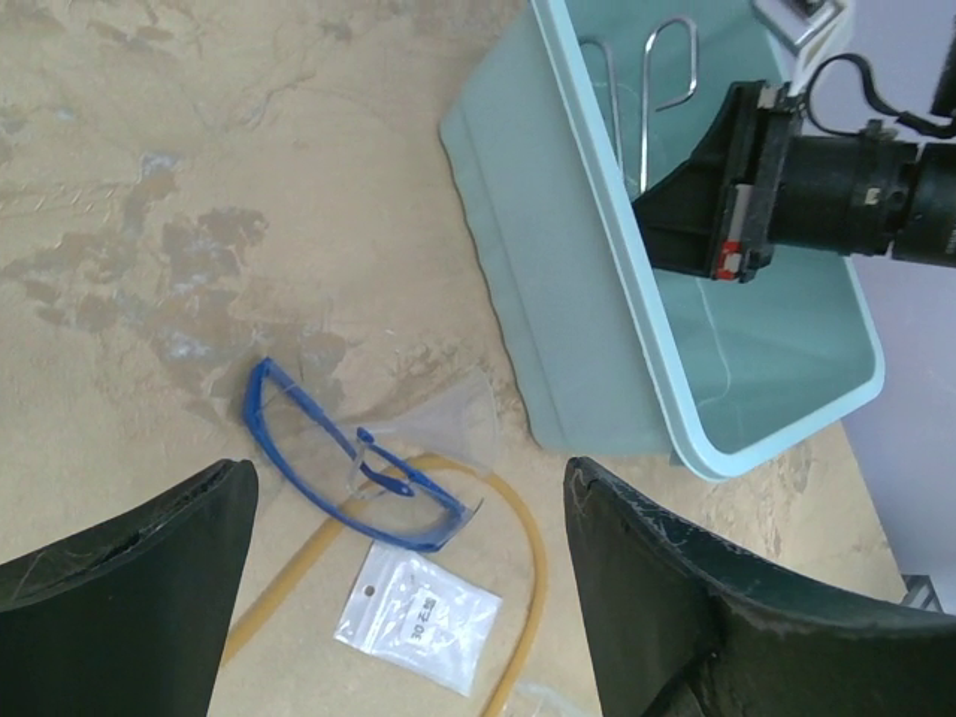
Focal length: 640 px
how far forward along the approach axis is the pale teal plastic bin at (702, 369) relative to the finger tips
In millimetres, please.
256
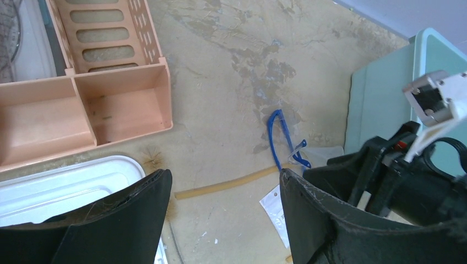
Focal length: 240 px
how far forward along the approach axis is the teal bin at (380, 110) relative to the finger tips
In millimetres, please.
217
